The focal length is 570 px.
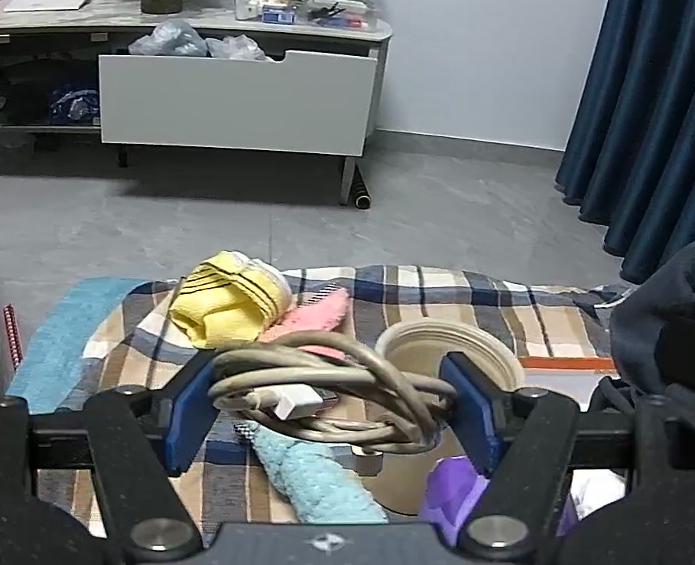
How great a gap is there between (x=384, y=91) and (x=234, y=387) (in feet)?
4.51

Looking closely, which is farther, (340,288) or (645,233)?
(645,233)

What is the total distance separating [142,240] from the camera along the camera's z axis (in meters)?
1.05

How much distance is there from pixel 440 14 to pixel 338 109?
46.8 centimetres

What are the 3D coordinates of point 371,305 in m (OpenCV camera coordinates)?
(0.018, 0.018, 0.436)

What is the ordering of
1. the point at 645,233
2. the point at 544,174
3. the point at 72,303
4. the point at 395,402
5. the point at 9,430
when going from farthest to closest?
the point at 544,174, the point at 645,233, the point at 72,303, the point at 395,402, the point at 9,430

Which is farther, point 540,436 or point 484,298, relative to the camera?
point 484,298

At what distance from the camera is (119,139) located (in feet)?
3.30

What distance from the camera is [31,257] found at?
0.96 meters

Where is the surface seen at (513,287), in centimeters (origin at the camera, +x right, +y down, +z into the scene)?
(13.9, 0.5, 46.8)

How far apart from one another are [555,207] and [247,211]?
779mm

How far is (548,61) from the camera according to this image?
1.37 m

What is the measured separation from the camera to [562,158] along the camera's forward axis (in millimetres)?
1548

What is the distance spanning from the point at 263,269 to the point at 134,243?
0.77 meters

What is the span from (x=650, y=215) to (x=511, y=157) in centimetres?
52.7

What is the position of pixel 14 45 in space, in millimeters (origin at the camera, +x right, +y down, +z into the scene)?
(-696, -483, 972)

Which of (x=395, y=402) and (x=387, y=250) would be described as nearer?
(x=395, y=402)

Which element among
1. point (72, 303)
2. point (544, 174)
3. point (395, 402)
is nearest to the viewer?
point (395, 402)

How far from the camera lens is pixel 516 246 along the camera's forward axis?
122.6 cm

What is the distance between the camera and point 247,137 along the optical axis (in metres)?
1.05

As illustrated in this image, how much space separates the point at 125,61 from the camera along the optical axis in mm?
913

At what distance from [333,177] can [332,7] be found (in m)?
0.41

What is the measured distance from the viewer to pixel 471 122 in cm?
146.8
